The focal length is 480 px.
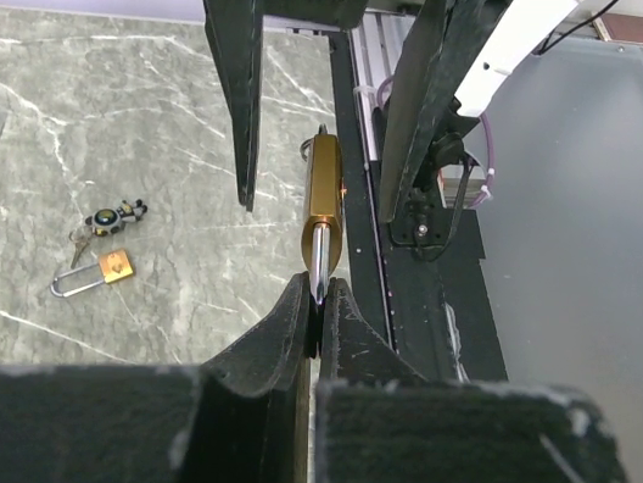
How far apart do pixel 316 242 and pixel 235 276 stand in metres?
0.38

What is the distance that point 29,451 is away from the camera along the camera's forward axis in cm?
3.2

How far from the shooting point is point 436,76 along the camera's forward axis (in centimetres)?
14.4

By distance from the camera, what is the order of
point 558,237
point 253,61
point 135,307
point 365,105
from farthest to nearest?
point 365,105, point 558,237, point 135,307, point 253,61

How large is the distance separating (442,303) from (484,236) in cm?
10.7

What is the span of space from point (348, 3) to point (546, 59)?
0.68 m

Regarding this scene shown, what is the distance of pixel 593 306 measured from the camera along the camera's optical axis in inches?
21.30

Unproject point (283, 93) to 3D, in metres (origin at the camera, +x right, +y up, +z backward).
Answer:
(-0.050, 0.192, -0.618)

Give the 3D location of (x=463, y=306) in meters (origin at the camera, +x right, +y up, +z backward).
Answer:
(0.155, -0.071, -0.516)

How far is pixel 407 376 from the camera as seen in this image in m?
0.08

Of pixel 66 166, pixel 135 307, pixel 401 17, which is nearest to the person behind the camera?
pixel 135 307

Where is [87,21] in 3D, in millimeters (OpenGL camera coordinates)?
(-305, 287, -623)

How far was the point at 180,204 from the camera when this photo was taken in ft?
1.73

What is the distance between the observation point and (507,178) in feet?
1.99

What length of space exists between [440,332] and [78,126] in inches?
18.32

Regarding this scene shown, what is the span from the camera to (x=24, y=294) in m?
0.46

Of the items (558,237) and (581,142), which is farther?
(581,142)

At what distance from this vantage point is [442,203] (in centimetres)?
56.2

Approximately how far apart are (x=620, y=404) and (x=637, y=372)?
4.6 centimetres

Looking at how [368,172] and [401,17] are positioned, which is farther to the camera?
[401,17]

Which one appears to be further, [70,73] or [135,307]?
[70,73]

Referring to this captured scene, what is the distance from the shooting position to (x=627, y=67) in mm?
751

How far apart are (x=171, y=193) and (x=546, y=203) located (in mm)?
459
